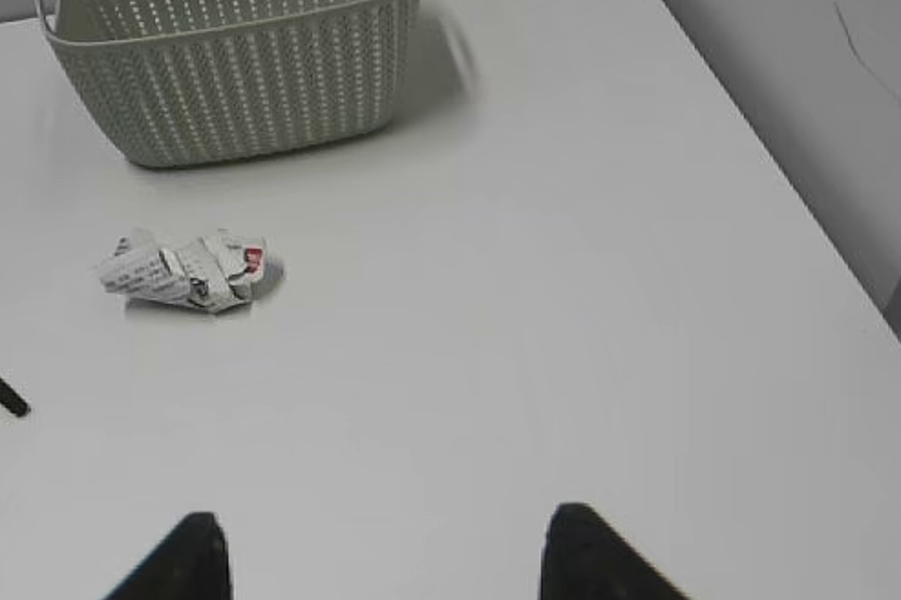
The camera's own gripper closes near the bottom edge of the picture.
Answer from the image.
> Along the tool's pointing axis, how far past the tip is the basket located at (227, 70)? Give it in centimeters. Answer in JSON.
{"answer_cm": 38.4}
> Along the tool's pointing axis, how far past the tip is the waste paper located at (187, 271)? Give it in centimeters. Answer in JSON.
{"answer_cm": 32.3}
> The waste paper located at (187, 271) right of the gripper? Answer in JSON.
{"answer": false}
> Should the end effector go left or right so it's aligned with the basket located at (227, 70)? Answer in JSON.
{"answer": "left"}
